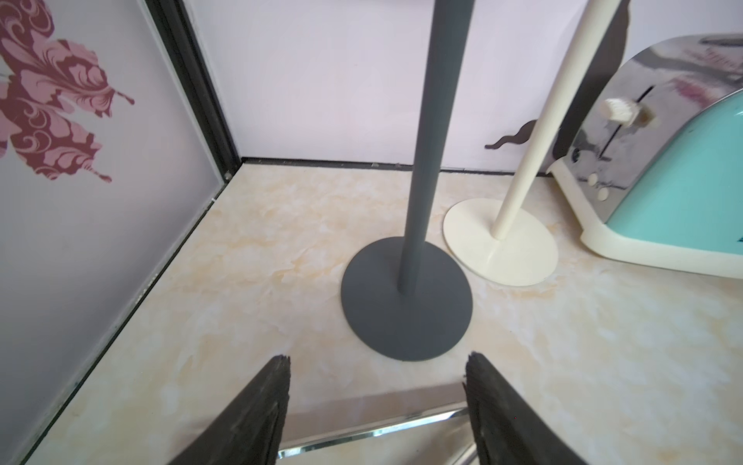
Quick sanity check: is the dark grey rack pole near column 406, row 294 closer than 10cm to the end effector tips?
No.
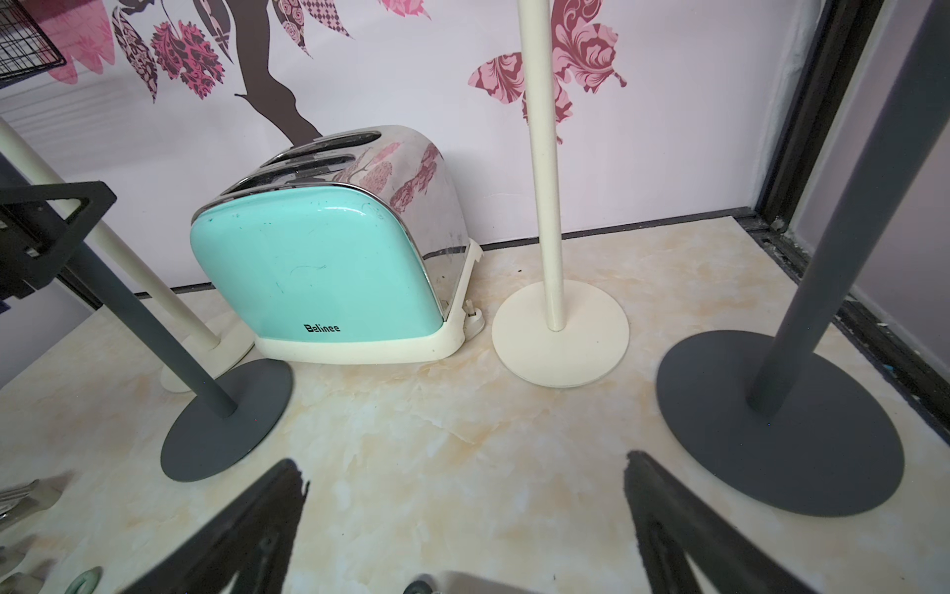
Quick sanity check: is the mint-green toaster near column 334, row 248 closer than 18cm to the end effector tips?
No.
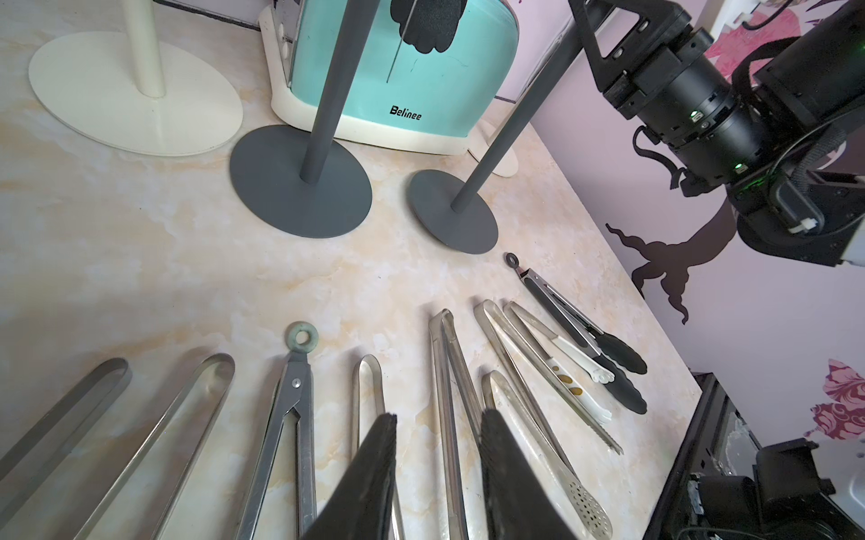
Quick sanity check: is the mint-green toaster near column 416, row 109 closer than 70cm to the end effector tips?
Yes.
